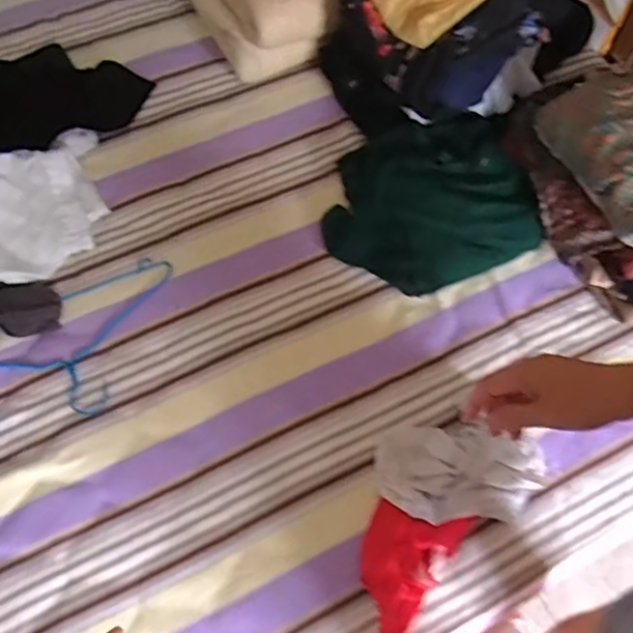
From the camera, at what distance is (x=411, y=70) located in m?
0.987

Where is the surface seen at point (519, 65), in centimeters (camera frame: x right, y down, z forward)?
(36.4, -44.9, 107.1)

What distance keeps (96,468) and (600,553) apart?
928 millimetres

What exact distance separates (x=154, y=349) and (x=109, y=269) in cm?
17.1

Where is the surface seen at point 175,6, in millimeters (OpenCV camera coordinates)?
(-285, -627, 1227)

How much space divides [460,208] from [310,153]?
0.298 metres

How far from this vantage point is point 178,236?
3.487 feet

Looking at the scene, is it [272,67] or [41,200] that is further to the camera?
[272,67]

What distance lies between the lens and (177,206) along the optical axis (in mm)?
1085

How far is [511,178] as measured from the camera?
100.0 cm

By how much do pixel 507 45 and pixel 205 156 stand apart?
1.862ft

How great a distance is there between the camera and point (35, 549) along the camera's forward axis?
0.841m

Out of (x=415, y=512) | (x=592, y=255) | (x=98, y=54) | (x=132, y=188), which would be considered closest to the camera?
(x=415, y=512)

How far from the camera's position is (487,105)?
1.063 metres

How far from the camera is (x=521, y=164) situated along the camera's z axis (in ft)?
3.274

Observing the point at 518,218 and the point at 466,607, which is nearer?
the point at 466,607

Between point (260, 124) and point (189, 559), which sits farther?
point (260, 124)

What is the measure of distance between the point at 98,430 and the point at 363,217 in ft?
1.759

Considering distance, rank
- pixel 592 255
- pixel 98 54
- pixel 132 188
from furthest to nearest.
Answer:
pixel 98 54 > pixel 132 188 > pixel 592 255

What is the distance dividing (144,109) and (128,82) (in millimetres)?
54

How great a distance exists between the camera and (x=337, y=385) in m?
0.953

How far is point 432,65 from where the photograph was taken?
0.967m

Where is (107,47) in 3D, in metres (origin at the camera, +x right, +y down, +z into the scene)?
(-0.433, -0.558, 1.259)
